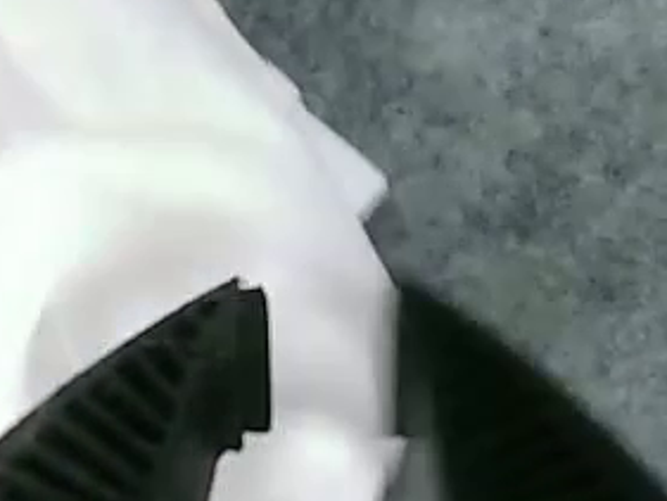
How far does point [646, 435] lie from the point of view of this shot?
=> 19.8 centimeters
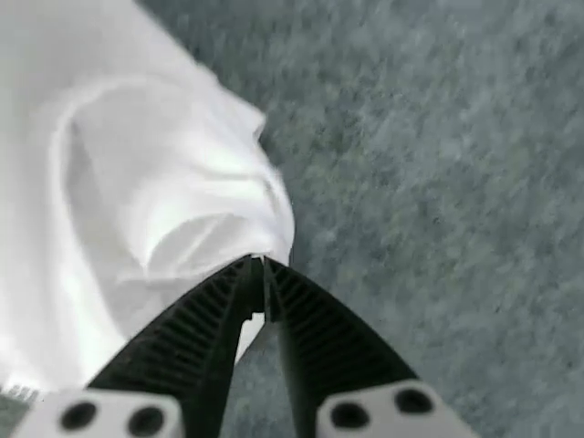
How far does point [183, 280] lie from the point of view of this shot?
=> 14.9 centimeters
